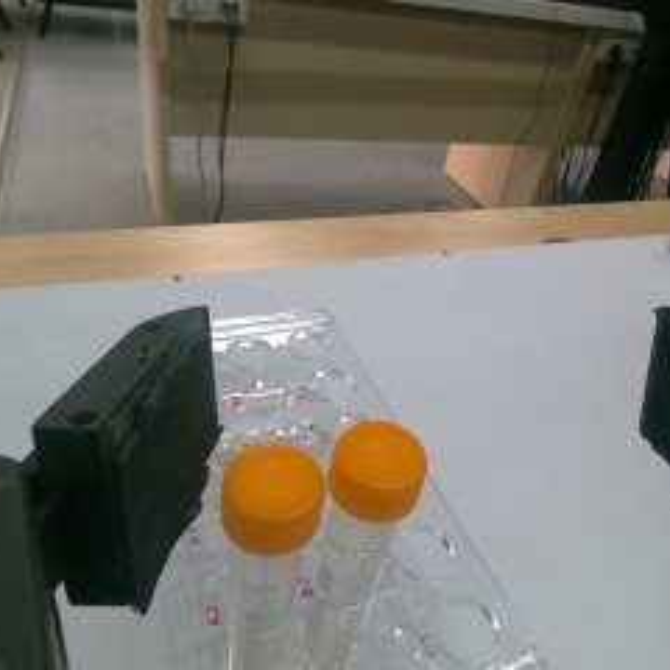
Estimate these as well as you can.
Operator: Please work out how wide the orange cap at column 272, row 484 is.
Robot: My estimate is 2.0 centimeters.
